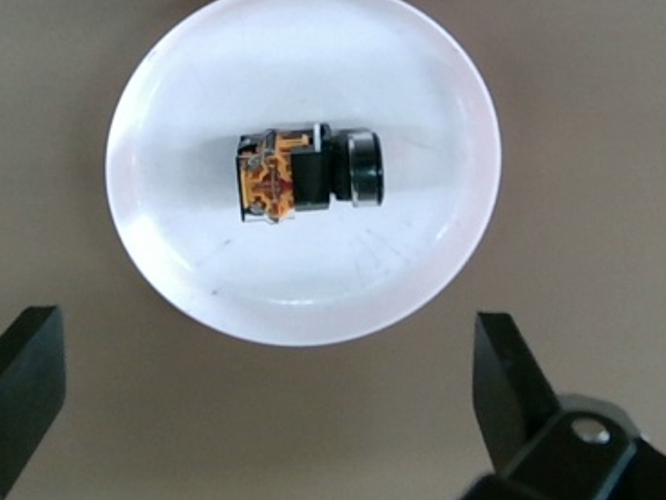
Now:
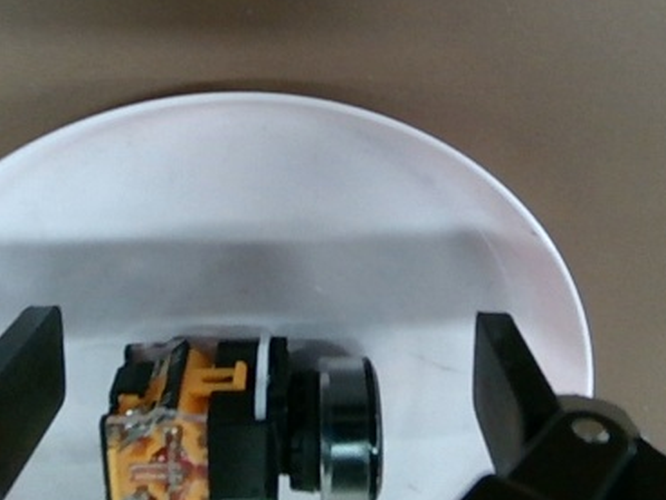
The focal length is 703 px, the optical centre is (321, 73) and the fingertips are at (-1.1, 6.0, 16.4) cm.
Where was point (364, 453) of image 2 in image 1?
[373, 173]
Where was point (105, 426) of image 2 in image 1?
[238, 160]
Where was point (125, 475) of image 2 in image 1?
[249, 189]
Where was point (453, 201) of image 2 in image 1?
[416, 44]
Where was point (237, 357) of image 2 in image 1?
[303, 133]
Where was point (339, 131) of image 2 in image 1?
[351, 5]
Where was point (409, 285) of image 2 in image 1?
[396, 95]
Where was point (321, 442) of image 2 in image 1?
[350, 172]
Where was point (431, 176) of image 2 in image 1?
[402, 28]
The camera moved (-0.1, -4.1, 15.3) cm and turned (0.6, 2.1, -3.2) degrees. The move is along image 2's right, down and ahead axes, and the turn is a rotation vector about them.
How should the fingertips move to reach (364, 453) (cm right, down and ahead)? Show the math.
Match in image 1: (373, 173)
Lens distortion: small
With the camera's turn undone = (373, 173) rotated by (-0.6, -2.1, 3.2) degrees = (341, 182)
Shift in y = 182 - 453 = -271 px
Pixels from centre = 182 - 73 = 109 px
Depth = (focal length × move down - pixels from centre × move ahead) / shift = (703 × (-4.1) - 109 × 15.3) / (-271) = (-2882.3 - 1667.7) / (-271) = -4550 / (-271) = 16.8 cm
Right of the camera = (x - centre x) × depth / focal length = (364 - 321) × 16.8 / 703 = 1.0 cm
Down from the camera = (y - centre y) × depth / focal length = (453 - 73) × 16.8 / 703 = 9.1 cm
From the fingertips = (right, down, depth) - fingertips = (1.0, 9.1, 16.8) - (-1.1, 6.0, 16.4) = (2.1, 3.1, 0.4) cm
Between the fingers? no
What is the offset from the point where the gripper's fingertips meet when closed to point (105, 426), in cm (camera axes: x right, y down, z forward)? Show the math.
Match in image 1: (238, 160)
Lens distortion: small
With the camera's turn undone = (238, 160) rotated by (-0.6, -2.1, 3.2) degrees = (207, 162)
Shift in y = 162 - 426 = -264 px
Pixels from centre = 162 - 73 = 89 px
Depth = (focal length × move down - pixels from centre × move ahead) / shift = (703 × (-4.1) - 89 × 15.3) / (-264) = (-2882.3 - 1361.7) / (-264) = -4244 / (-264) = 16.1 cm
Right of the camera = (x - centre x) × depth / focal length = (105 - 321) × 16.1 / 703 = -4.9 cm
Down from the camera = (y - centre y) × depth / focal length = (426 - 73) × 16.1 / 703 = 8.1 cm
From the fingertips = (right, down, depth) - fingertips = (-4.9, 8.1, 16.1) - (-1.1, 6.0, 16.4) = (-3.8, 2.1, -0.3) cm
Between the fingers? no
